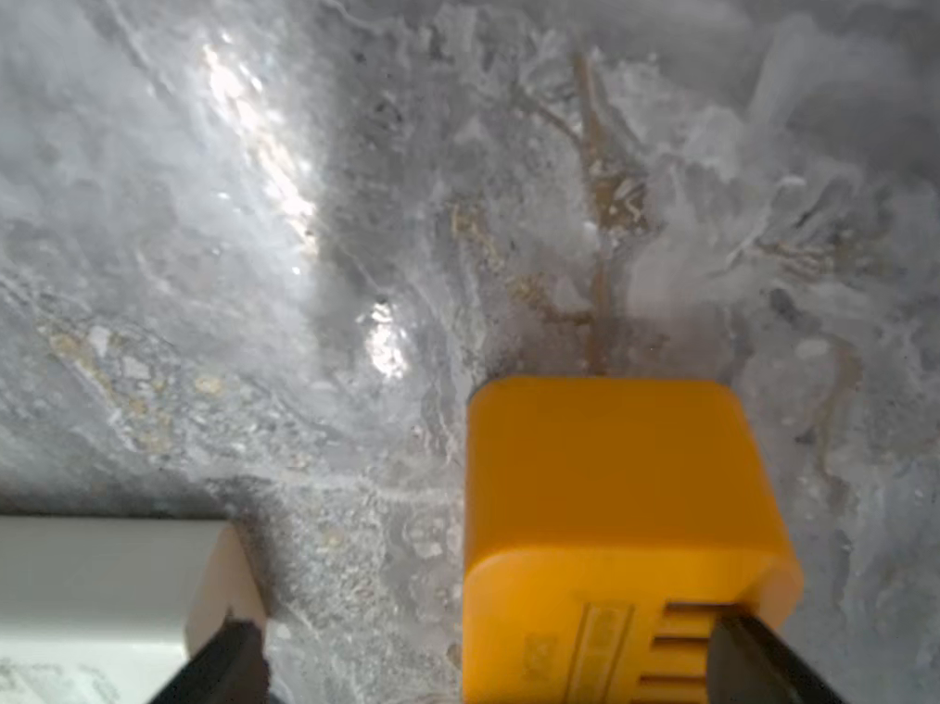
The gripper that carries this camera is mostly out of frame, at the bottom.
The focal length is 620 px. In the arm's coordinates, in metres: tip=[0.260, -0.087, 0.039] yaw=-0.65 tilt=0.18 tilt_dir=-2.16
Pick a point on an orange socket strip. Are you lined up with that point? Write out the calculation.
Orange socket strip: at (621, 512)
Where the gripper would land: (494, 662)
Error right in the picture ≈ 0.017 m
Error up in the picture ≈ 0.027 m
Picture right, in the arm's axes = (cos(yaw), sin(yaw)) = (cos(-0.65), sin(-0.65)) = (0.796, -0.605)
Picture up, in the arm's axes = (-sin(yaw), cos(yaw)) = (0.605, 0.796)
Move = error right · picture right + error up · picture up = 0.017 · (0.796, -0.605) + 0.027 · (0.605, 0.796) = (0.030, 0.011) m
Goal = tip + move = (0.260, -0.087) + (0.030, 0.011) = (0.290, -0.076) m
Length of the move = √(0.030² + 0.011²) = 0.032 m
Lined up (within 0.02 m)? 0.032 ≥ 0.02, so no
